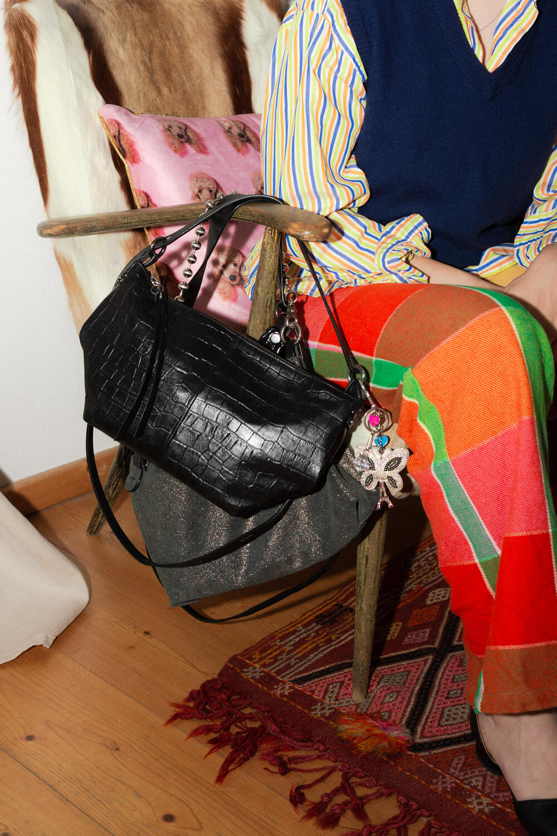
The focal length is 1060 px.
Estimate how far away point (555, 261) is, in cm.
120.9
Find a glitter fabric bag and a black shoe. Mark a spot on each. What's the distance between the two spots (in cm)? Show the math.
Glitter fabric bag: pixel (216, 533), depth ≈ 124.4 cm
Black shoe: pixel (482, 749), depth ≈ 121.6 cm
Offset across the image ≈ 39.3 cm
Depth offset = 124.4 − 121.6 = 2.8 cm
Straight-line distance = √(offset across the image² + depth offset²) = √(39.3² + 2.8²) = 39.4 cm
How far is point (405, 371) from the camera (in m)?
1.143
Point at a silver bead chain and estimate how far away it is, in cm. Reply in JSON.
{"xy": [196, 247], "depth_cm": 117.6}
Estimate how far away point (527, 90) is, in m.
1.307
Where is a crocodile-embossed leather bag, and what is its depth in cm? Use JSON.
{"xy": [210, 390], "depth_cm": 111.9}
